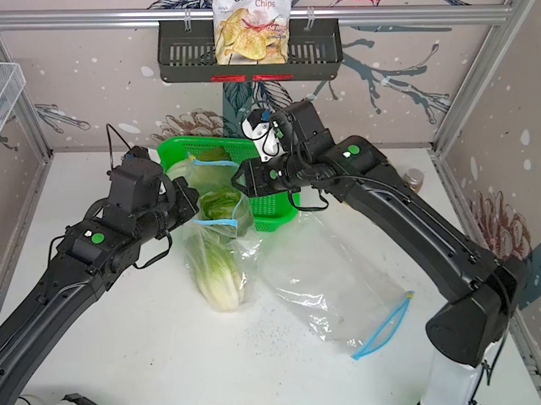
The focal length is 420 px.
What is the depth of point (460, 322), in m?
0.472
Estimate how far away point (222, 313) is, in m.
0.897
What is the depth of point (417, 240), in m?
0.495
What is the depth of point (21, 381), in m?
0.432
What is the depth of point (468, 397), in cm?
58.8
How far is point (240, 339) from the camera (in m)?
0.875
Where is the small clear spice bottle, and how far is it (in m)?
(415, 178), 1.016 m
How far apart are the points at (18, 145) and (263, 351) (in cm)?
84.2
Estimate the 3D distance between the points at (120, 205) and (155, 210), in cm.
5.6
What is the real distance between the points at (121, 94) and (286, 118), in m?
0.692
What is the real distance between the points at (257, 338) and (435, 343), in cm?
42.1
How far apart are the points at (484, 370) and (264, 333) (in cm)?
43.3
